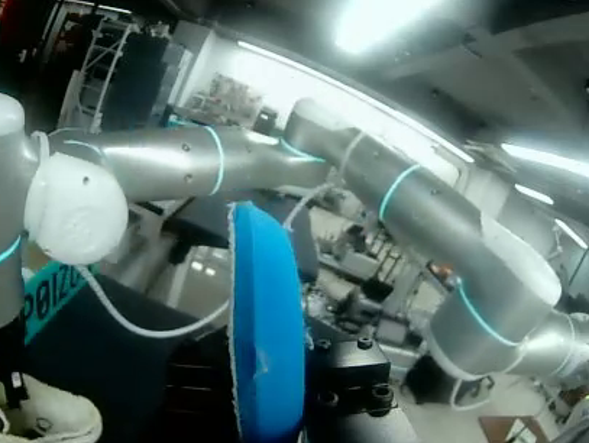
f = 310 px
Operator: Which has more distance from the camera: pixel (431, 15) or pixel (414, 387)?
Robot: pixel (431, 15)
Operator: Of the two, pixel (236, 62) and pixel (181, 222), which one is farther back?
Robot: pixel (236, 62)
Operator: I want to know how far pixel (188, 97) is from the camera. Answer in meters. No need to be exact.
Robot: 5.3 metres
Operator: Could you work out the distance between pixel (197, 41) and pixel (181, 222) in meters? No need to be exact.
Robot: 5.2 metres
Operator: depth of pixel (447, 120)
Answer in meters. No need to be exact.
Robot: 5.4 metres
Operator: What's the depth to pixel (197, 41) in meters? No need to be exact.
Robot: 5.0 metres
